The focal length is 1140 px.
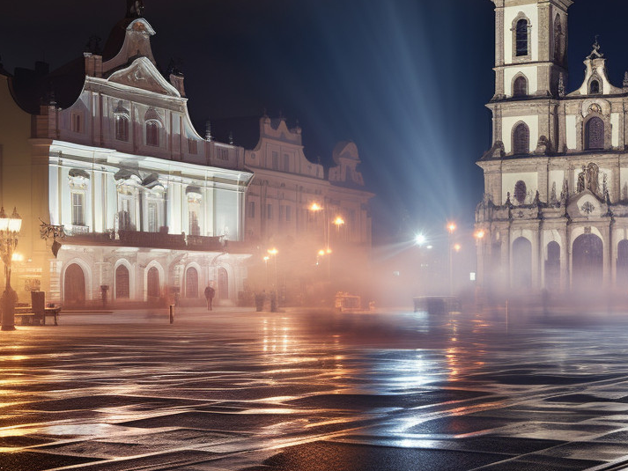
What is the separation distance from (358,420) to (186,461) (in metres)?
3.55

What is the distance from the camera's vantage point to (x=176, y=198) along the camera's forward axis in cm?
7854

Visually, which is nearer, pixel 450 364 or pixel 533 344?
pixel 450 364

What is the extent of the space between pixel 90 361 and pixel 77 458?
1414 centimetres

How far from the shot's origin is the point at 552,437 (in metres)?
12.2

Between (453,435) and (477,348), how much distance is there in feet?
55.0

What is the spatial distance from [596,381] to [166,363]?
940 cm

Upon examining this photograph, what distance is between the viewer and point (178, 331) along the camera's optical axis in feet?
134

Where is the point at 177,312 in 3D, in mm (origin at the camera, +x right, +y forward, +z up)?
(-7841, 66394, -4471)

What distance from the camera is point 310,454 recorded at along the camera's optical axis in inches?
440

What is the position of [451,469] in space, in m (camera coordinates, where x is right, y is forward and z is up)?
(1.23, 10.20, -2.10)

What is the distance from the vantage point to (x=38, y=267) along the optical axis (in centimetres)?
6724

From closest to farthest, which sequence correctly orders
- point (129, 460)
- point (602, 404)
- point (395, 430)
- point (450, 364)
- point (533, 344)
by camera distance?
1. point (129, 460)
2. point (395, 430)
3. point (602, 404)
4. point (450, 364)
5. point (533, 344)

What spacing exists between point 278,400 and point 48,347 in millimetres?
15957

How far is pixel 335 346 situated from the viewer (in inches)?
1181

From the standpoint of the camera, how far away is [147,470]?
10.3 m

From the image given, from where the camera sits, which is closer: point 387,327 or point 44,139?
point 387,327

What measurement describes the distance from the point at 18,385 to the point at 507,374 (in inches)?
333

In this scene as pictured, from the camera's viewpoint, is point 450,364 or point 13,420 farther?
point 450,364

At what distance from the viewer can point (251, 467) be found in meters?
10.4

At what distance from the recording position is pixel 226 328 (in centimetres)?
4267

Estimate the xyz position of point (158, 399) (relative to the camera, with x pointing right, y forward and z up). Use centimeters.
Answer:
(-222, 1647, -234)

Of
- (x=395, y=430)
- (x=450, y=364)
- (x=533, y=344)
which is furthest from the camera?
(x=533, y=344)
